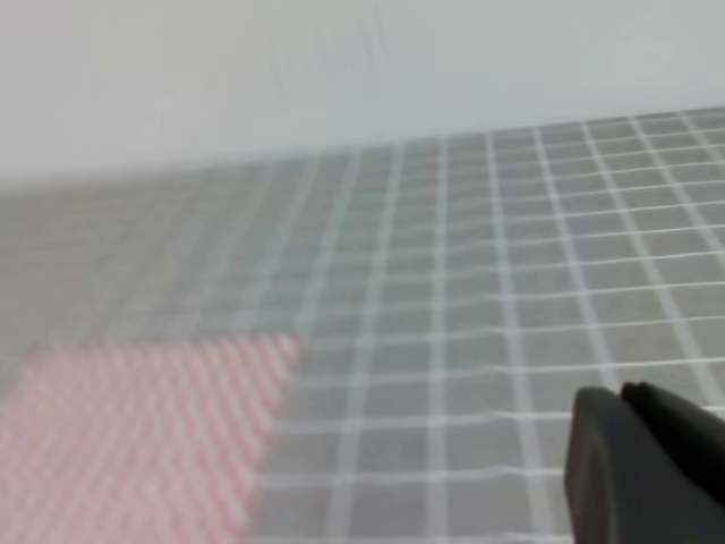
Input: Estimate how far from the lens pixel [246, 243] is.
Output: I'd say 58.1cm.
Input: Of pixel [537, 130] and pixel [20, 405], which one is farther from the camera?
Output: The farther one is pixel [537, 130].
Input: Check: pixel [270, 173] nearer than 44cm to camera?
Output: No.
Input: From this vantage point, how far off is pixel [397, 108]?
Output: Its depth is about 69.6cm.
